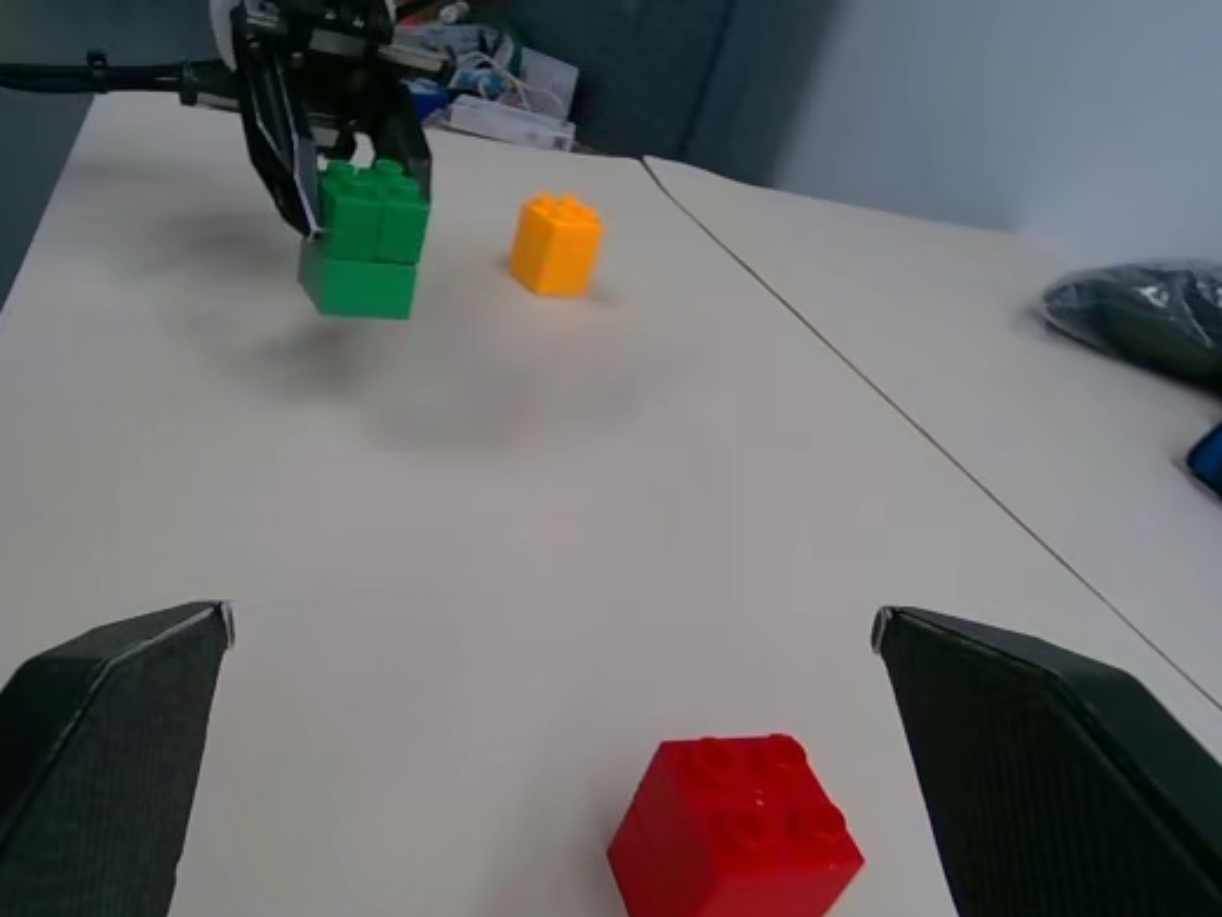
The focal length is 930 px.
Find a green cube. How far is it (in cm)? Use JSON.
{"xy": [346, 288], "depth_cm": 32.4}
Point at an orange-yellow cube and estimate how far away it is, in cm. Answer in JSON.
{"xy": [560, 233], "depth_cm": 43.7}
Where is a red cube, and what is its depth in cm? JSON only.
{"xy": [732, 852], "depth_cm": 16.2}
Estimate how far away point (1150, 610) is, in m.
0.342
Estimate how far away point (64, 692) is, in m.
0.069
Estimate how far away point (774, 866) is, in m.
0.161
